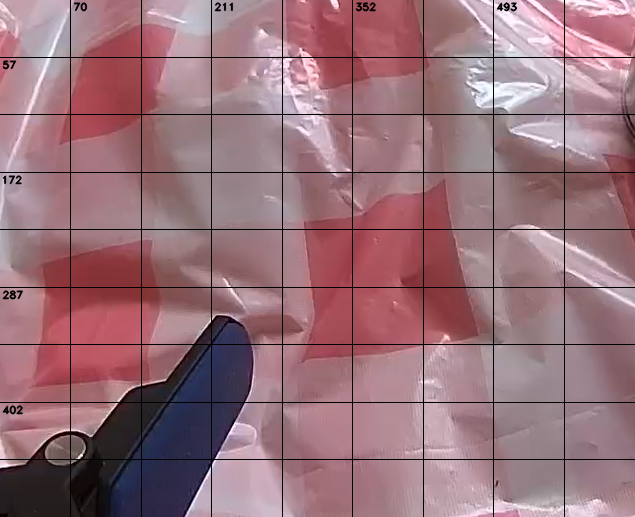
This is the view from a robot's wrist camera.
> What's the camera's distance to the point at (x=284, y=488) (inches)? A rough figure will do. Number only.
7
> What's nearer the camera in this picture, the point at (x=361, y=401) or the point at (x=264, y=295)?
point at (x=361, y=401)
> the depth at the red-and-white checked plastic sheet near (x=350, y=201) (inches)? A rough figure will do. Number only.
8
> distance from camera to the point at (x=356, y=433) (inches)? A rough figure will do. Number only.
7
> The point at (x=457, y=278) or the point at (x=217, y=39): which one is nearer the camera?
point at (x=457, y=278)
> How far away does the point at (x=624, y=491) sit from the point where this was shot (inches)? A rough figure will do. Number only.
5
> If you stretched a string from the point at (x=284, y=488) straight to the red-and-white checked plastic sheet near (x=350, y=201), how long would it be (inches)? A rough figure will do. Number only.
4
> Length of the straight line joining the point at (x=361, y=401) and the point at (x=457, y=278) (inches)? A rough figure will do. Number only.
2
